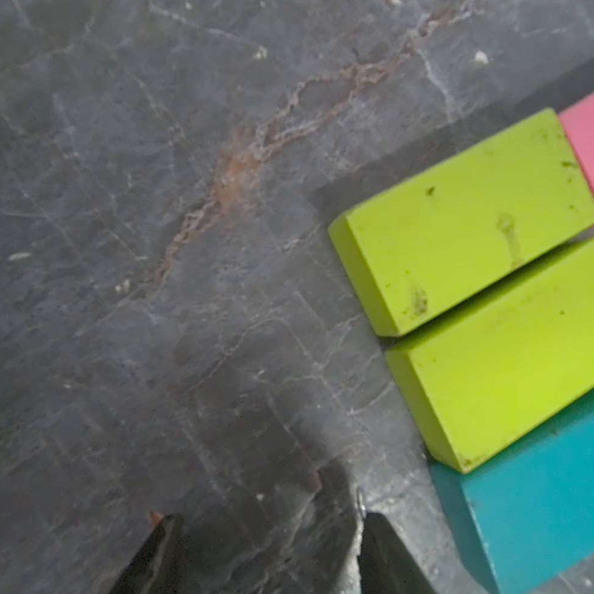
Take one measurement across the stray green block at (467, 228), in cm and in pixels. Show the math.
Physical size ~ 2.9 cm
Edges: (435, 165), (495, 281)
Size in the image = sqrt((495 - 435)**2 + (281 - 165)**2) = 131 px
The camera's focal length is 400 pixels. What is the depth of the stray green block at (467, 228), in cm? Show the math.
Depth = focal length * physical size / size in the image = 400 * 2.9 / 131 = 8.9 cm
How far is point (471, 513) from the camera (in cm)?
9.4
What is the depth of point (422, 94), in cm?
11.1
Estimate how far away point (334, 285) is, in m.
0.105
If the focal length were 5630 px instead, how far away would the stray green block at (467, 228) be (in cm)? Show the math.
Depth = focal length * physical size / size in the image = 5630 * 2.9 / 131 = 124.6 cm
